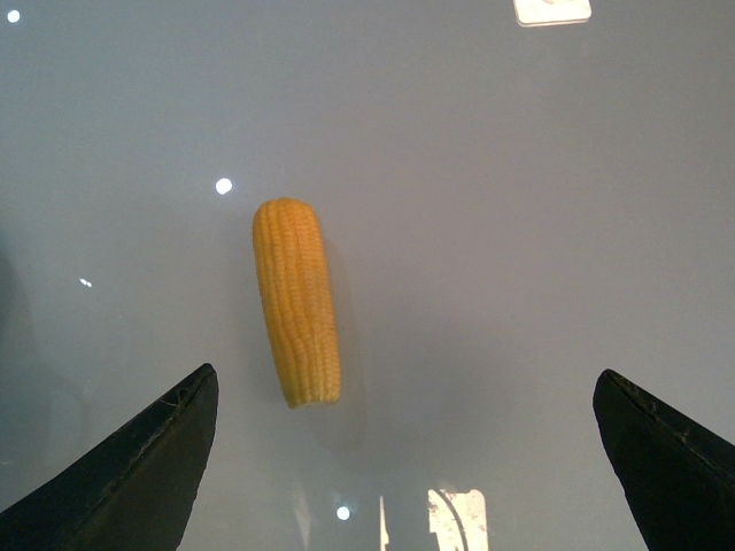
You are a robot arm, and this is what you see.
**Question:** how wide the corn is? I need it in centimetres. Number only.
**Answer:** 4.9

